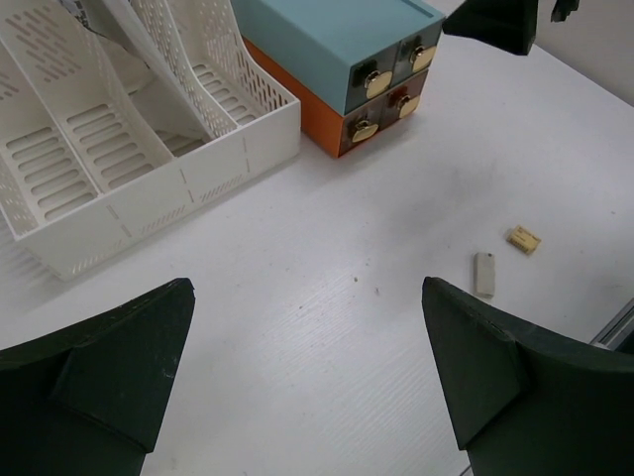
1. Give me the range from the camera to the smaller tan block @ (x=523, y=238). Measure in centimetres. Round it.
about 47 centimetres
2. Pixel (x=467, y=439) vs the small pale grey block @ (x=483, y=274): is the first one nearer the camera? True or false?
true
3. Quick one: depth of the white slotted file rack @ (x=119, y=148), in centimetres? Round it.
about 52 centimetres
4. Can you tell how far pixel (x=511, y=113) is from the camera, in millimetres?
about 600 millimetres
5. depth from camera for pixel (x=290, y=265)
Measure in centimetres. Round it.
about 45 centimetres
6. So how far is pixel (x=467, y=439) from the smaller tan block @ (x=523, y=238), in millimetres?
about 421 millimetres
